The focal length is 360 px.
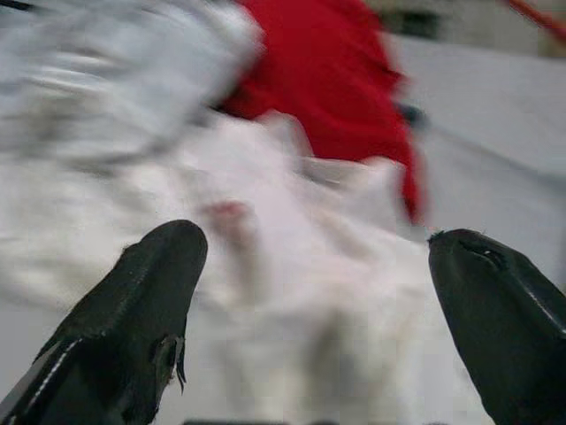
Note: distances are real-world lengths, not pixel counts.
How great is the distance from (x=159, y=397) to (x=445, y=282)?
0.07 meters

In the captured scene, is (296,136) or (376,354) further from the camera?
(296,136)

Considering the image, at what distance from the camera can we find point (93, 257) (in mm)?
169

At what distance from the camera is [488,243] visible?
0.08m

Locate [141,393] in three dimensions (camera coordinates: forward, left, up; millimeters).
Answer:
(66, 26, -33)

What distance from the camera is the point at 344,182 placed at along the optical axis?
0.659 feet

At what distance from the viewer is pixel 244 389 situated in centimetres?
13.2

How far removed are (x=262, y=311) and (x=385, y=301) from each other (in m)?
0.05

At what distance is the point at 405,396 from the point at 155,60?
21.9 cm

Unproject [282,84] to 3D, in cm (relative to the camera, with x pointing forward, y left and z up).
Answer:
(23.8, 0.1, 8.7)

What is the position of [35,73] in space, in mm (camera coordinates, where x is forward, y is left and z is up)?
(206, 144, 82)

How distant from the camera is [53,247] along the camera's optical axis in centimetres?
17.4

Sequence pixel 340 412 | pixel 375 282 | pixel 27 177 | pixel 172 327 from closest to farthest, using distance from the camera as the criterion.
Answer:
1. pixel 172 327
2. pixel 340 412
3. pixel 375 282
4. pixel 27 177

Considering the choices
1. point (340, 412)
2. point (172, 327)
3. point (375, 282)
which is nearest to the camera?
point (172, 327)

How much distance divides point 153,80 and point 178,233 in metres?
0.17

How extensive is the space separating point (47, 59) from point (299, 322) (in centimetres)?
20.9

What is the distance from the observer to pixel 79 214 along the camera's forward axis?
18.8 centimetres

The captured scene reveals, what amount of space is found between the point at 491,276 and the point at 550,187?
23.0cm

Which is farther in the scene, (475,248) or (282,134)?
(282,134)

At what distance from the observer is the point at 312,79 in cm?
23.5

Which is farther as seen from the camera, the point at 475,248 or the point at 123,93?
the point at 123,93

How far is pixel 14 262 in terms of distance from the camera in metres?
0.17

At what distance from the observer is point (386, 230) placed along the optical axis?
191mm
